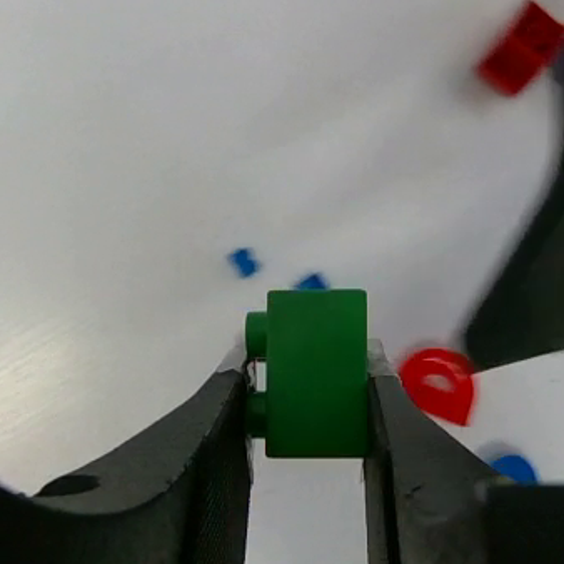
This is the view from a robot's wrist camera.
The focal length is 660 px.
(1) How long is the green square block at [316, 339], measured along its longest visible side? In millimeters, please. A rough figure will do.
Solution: 34
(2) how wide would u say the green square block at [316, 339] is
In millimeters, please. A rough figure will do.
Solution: 20
